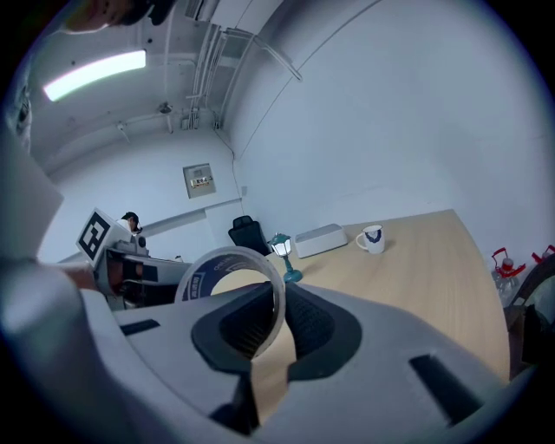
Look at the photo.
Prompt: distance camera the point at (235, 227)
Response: Roughly 197.3 cm from the viewpoint.

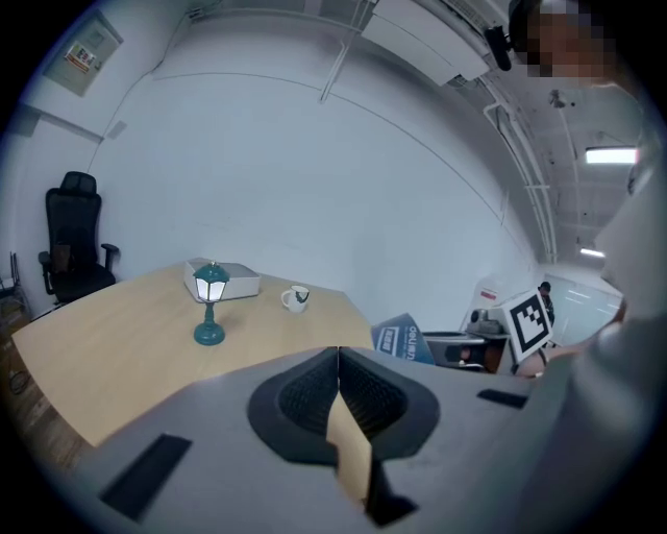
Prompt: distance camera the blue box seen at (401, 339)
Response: Roughly 13.0 cm from the viewpoint.

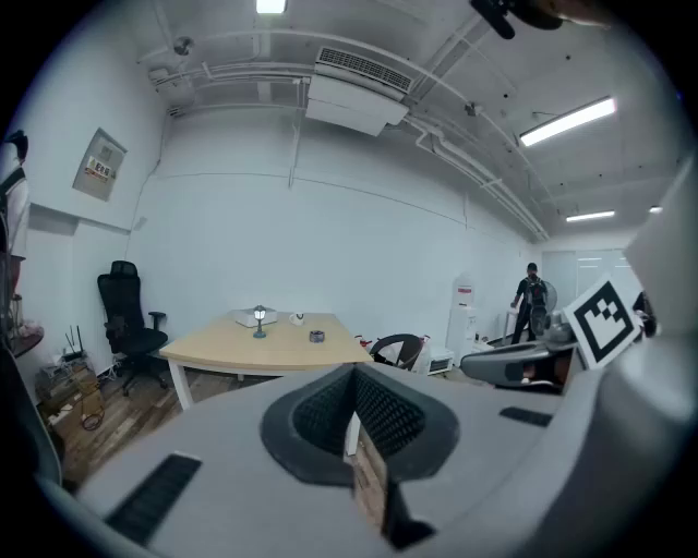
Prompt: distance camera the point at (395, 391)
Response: Roughly 6.8 cm from the viewpoint.

